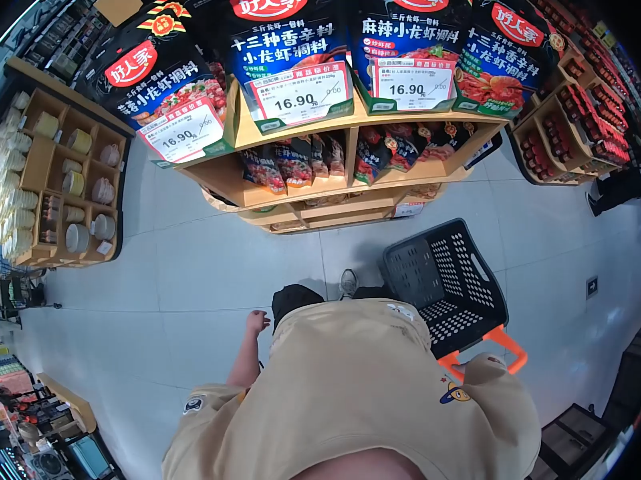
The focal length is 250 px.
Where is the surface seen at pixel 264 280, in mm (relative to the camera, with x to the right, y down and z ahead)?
(-325, 237, 1400)

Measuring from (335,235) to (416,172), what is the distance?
76.7 cm

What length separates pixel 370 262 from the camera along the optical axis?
1.400 metres

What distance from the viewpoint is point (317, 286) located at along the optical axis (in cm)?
142.2

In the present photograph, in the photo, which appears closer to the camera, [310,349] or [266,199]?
[310,349]

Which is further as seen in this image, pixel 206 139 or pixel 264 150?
pixel 264 150

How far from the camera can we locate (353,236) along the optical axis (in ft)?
4.846

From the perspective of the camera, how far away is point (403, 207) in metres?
1.065

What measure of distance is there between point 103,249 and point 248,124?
2055mm

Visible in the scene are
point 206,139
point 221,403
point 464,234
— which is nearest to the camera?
point 221,403

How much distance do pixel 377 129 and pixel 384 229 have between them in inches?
43.51

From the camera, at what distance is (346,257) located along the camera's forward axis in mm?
1440

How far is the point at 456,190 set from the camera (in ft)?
5.378

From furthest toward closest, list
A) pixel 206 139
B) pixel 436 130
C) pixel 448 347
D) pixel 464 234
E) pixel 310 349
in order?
pixel 464 234 → pixel 448 347 → pixel 436 130 → pixel 206 139 → pixel 310 349

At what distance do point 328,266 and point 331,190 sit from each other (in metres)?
0.756

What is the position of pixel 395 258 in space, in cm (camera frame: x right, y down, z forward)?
(42.4, 9.9, 134.5)

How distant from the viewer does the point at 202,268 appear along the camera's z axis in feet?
4.771

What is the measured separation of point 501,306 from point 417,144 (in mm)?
701

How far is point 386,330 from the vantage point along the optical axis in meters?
0.348

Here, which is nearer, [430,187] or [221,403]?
[221,403]

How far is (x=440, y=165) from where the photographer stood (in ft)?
2.419

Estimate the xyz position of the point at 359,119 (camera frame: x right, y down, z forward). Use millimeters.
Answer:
(70, -208, 383)

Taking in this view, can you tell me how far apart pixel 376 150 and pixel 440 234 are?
0.769 meters
